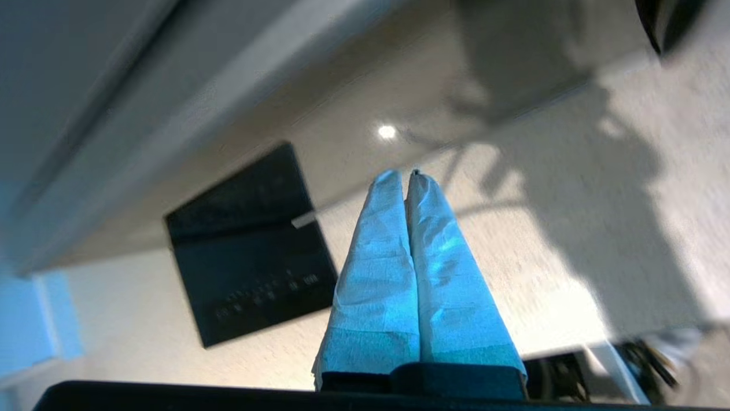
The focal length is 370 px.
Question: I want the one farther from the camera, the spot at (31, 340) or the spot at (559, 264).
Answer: spot at (31, 340)

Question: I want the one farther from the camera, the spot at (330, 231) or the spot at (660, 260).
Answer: spot at (330, 231)

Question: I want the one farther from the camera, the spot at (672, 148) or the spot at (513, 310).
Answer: spot at (513, 310)

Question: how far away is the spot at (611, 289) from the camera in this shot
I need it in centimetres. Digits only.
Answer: 31

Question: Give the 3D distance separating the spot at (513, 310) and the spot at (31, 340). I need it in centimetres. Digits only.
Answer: 101

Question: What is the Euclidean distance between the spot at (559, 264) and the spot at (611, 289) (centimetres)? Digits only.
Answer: 4

